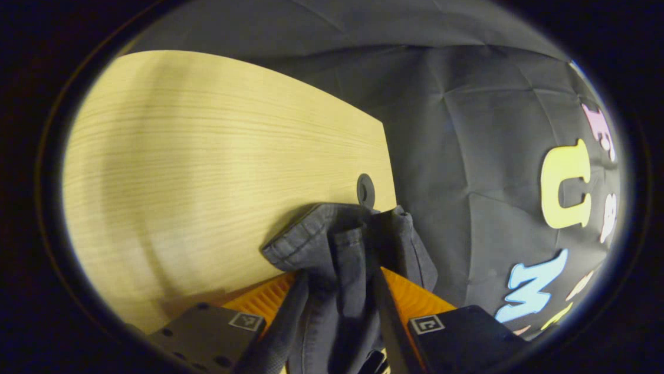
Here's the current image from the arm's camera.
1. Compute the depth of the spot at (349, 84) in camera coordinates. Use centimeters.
75.2 centimeters
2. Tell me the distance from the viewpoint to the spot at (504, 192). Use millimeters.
397 millimeters
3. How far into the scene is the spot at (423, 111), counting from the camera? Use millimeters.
575 millimeters
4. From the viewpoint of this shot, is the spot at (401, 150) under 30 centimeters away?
Nope
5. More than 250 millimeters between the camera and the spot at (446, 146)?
Yep
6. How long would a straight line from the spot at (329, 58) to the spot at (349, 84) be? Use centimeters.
17.6 centimeters
